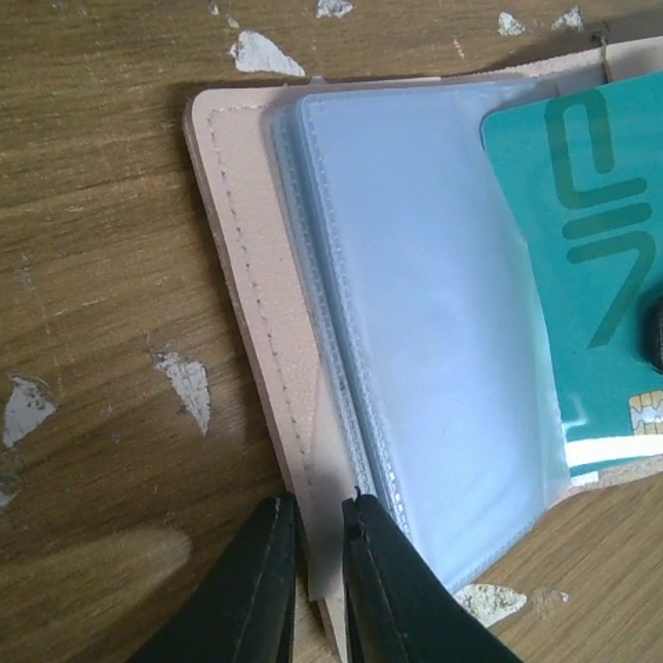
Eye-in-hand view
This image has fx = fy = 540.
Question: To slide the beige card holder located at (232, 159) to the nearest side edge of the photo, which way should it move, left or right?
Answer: Left

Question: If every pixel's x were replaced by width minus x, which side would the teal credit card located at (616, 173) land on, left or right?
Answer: Left

